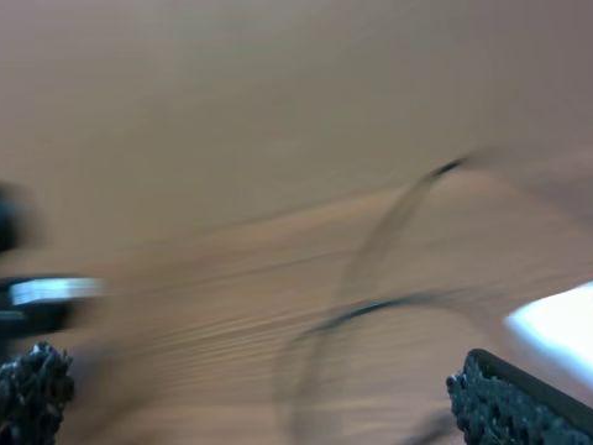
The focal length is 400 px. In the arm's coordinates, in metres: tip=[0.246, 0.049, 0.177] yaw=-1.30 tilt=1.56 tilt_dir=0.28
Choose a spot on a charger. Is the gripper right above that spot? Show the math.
Charger: pixel (370, 307)
Going straight down, the gripper lands: below the image
Error right in the image: about 0.024 m
Error up in the image: about 0.239 m
Image right, in the arm's axes = (cos(yaw), sin(yaw)) = (cos(-1.30), sin(-1.30)) = (0.267, -0.964)
Image up, in the arm's axes = (-sin(yaw), cos(yaw)) = (0.964, 0.267)
Move = error right * image right + error up * image up = 0.024 * (0.267, -0.964) + 0.239 * (0.964, 0.267) = (0.237, 0.041) m
Goal = tip + move = (0.246, 0.049) + (0.237, 0.041) = (0.483, 0.090) m
Distance to move = sqrt(0.237^2 + 0.041^2) = 0.241 m
Lined up (within 0.02 m)? 0.241 >= 0.02, so no
